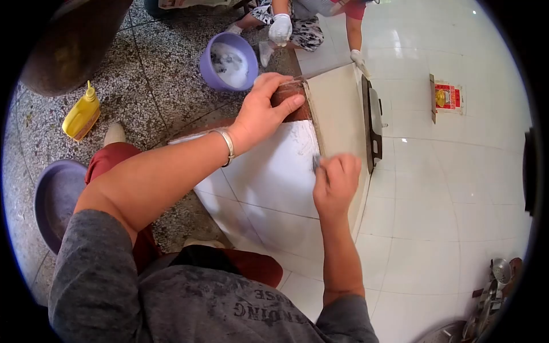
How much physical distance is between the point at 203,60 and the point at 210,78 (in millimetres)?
105

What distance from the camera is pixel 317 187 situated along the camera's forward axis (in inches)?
11.54

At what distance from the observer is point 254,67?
34.93 inches

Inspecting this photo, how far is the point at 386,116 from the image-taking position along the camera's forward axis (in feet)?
4.42

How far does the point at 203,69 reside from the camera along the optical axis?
28.20 inches

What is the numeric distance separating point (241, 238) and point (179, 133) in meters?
0.59

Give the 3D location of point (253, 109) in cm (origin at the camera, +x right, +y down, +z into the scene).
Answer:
(-2.4, -9.1, 24.2)

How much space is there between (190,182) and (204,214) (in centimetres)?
71.4

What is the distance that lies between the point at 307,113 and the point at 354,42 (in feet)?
2.90

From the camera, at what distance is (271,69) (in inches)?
48.31

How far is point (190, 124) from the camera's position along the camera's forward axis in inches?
29.84

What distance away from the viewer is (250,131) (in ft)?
0.80

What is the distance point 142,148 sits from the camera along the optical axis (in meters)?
0.56

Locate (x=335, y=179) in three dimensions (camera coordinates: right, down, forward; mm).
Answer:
(101, 11, 261)

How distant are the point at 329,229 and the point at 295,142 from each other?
0.17 m

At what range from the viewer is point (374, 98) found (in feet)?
2.88

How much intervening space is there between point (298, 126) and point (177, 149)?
0.652 ft

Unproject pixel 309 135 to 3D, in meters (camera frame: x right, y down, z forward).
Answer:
(0.069, -0.063, 0.294)
